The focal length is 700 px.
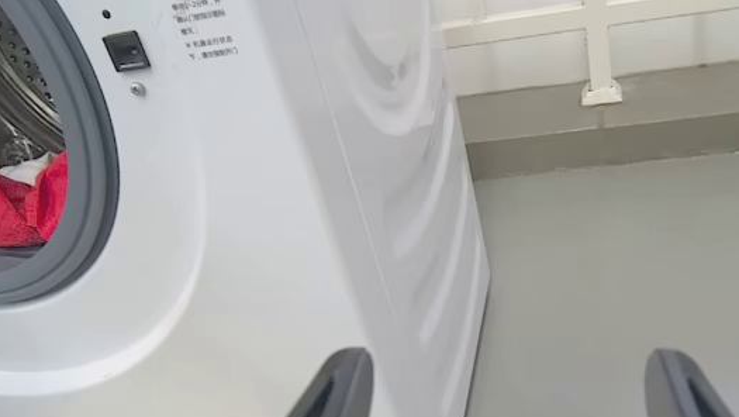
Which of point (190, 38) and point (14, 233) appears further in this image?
point (14, 233)

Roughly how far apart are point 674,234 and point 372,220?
2.061 feet

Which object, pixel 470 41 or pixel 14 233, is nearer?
pixel 14 233

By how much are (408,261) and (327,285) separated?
141mm

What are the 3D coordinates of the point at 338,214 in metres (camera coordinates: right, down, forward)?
(-0.020, 0.005, 0.469)

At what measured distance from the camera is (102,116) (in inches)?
19.10

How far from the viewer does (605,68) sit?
1.281 m

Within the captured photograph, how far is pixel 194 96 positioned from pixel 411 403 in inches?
11.42

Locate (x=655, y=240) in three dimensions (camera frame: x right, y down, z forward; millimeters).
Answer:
(418, 43, 974)

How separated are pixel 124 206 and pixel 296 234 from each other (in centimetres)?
13.1

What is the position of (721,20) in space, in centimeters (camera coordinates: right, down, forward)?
(68.3, -37.1, 132.3)

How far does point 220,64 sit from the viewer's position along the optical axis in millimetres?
424

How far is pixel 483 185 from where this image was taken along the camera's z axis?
1286 millimetres

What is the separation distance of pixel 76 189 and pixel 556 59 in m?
1.090

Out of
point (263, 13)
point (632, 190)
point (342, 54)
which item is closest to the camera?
point (263, 13)

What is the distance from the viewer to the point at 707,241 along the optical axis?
937 millimetres

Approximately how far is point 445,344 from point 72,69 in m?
0.406

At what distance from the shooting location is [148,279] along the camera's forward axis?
21.23 inches

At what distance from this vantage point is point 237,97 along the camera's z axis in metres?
0.431

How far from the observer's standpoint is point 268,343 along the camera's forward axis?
520 mm

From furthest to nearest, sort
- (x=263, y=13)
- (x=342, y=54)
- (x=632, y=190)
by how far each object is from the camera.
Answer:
(x=632, y=190)
(x=342, y=54)
(x=263, y=13)

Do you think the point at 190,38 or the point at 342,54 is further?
the point at 342,54

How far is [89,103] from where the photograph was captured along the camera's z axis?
1.574 ft
